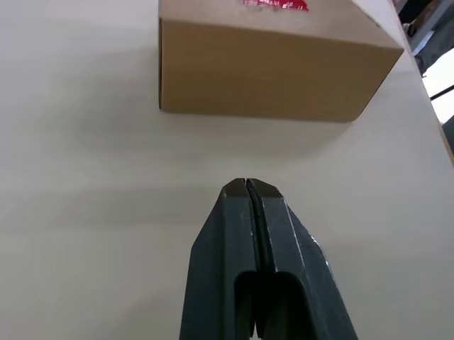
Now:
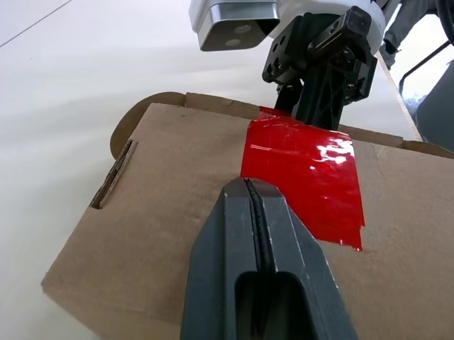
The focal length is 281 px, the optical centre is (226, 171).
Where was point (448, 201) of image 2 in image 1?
out of view
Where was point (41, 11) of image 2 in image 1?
out of view
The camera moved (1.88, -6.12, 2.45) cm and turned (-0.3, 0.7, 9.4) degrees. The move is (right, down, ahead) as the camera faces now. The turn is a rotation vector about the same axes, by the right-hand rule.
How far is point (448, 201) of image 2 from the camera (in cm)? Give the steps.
Same point in image 1: out of view, so can't triangulate
Estimated depth ≈ 11.3 cm
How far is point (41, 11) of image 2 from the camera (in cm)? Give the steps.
Same point in image 1: out of view, so can't triangulate
Estimated depth ≈ 33.3 cm
